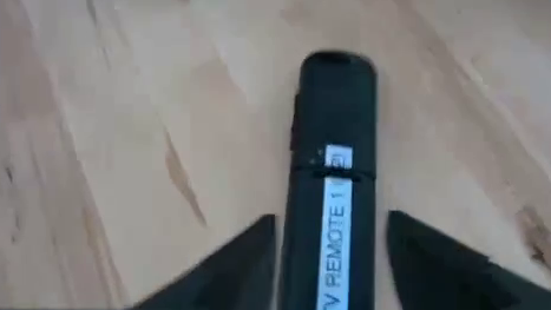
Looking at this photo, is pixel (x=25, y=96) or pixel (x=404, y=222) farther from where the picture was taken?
pixel (x=25, y=96)

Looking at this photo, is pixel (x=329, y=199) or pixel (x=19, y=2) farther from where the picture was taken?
pixel (x=19, y=2)

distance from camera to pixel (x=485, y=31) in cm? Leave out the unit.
22.9

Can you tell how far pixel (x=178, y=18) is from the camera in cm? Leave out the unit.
23.3

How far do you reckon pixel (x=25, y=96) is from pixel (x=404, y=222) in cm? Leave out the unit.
20.6

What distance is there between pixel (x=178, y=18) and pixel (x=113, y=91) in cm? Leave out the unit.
5.9

